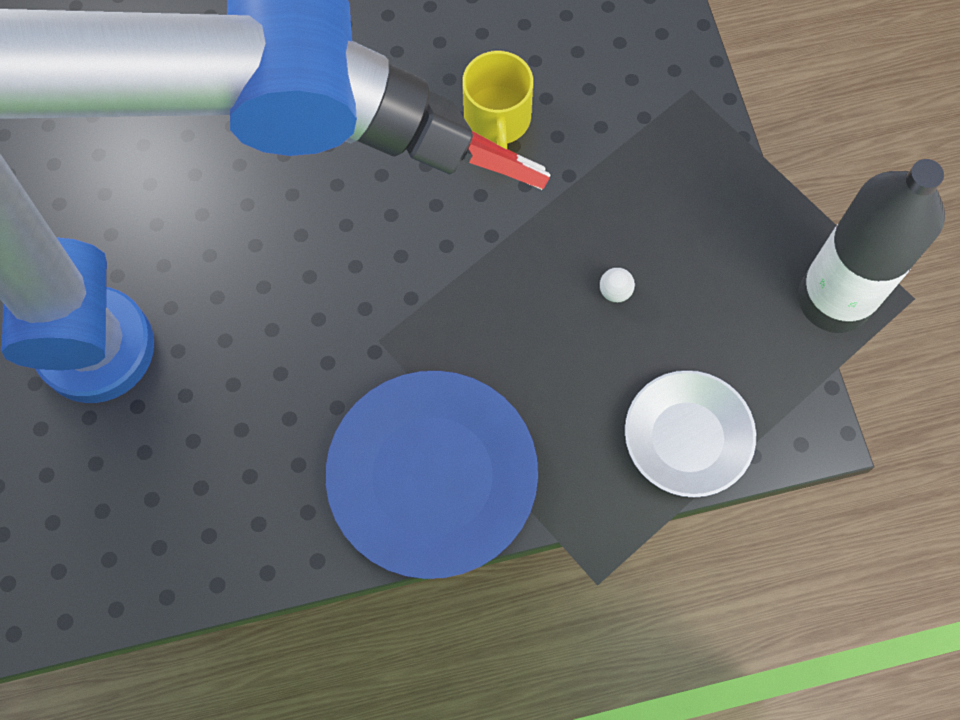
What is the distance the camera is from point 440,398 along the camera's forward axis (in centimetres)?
134.5

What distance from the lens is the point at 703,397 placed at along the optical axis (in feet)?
4.415

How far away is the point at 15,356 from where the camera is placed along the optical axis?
1226 millimetres

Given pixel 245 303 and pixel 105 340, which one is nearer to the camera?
pixel 105 340

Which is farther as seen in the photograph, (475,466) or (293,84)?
(475,466)

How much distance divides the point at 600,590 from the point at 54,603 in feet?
3.727

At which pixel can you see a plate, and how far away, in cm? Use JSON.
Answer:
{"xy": [690, 433], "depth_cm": 133.7}

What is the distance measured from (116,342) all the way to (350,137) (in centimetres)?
48.7

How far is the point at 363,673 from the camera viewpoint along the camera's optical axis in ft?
7.009

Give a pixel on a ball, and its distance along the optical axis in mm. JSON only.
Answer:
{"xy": [617, 285], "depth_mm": 1359}

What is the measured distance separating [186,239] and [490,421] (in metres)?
0.432

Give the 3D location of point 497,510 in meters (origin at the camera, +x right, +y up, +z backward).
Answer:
(0.019, -0.166, -1.305)

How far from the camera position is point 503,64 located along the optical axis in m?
1.437

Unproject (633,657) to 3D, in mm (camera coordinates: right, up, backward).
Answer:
(277, -537, -2141)

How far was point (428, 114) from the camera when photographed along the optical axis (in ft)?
3.217

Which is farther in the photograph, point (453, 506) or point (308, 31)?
point (453, 506)

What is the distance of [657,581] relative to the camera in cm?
218.4

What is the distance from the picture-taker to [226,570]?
129.7 cm

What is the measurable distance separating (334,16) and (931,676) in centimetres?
171.7
